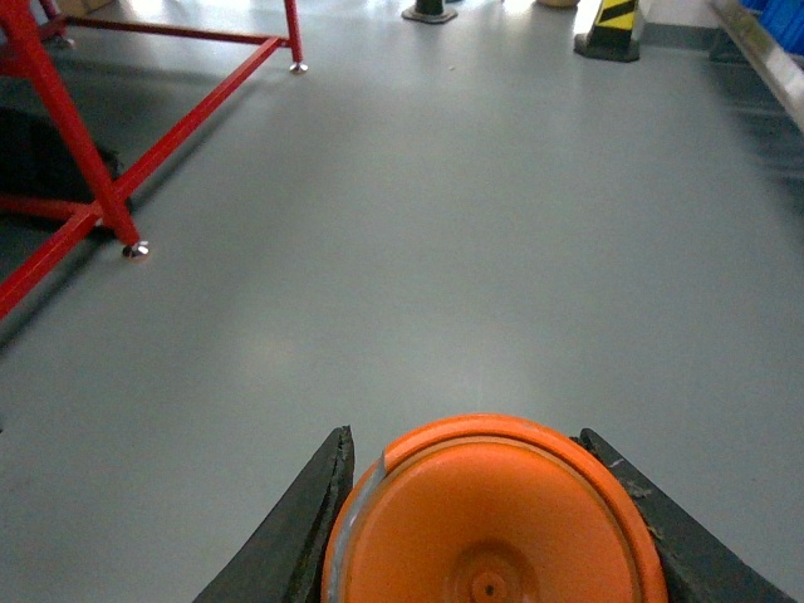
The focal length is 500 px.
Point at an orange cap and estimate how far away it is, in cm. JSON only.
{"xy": [481, 508], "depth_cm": 6.8}
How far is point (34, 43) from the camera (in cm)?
107.3
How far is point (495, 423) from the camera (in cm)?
7.3
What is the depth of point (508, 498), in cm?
6.8
